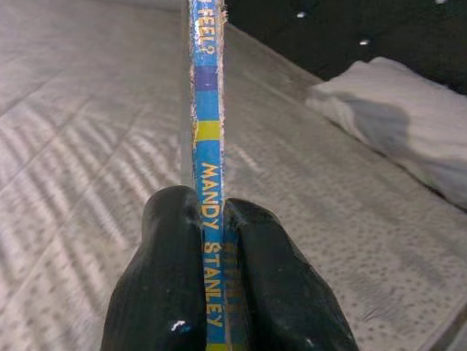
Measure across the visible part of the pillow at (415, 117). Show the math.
Physical size ≈ 23.7 cm
Edge pixels: (389, 157), (438, 84)
Size in the image = sqrt((438 - 389)^2 + (157 - 84)^2) = 88 px
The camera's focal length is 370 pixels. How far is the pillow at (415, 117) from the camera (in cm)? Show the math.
Distance = focal length * physical size / size in the image = 370 * 23.7 / 88 = 99.6 cm
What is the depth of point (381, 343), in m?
0.46
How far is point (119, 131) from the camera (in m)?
0.65
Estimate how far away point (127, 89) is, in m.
0.79
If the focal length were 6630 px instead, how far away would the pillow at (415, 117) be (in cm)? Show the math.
Distance = focal length * physical size / size in the image = 6630 * 23.7 / 88 = 1785.6 cm
